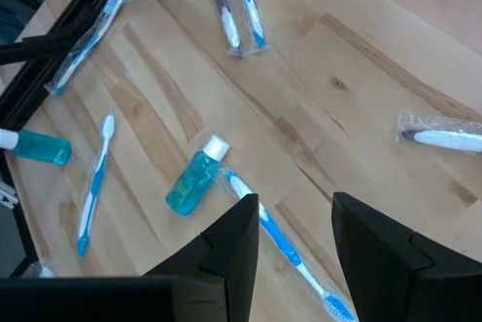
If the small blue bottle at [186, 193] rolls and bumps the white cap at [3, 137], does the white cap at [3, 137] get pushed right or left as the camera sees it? left
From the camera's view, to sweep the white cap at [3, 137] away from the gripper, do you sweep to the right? no
